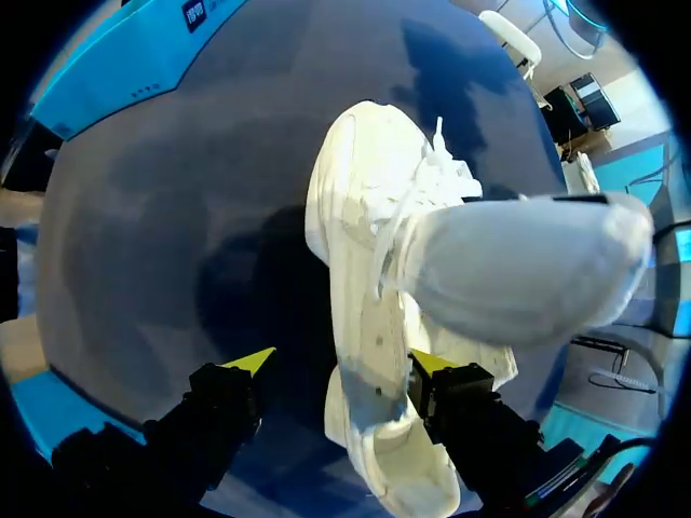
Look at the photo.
<question>Need depth of point 269,153 from the camera.</question>
<answer>Estimated at 6.8 inches.</answer>
<question>How far off is point 226,194 from whoever took this picture?</question>
<answer>Around 6.5 inches.</answer>
<question>What depth does the camera see point 321,263 at?</question>
<answer>6.9 inches, roughly.</answer>
<question>At what distance from the camera does point 363,162 appear?</question>
<answer>4.3 inches from the camera.</answer>
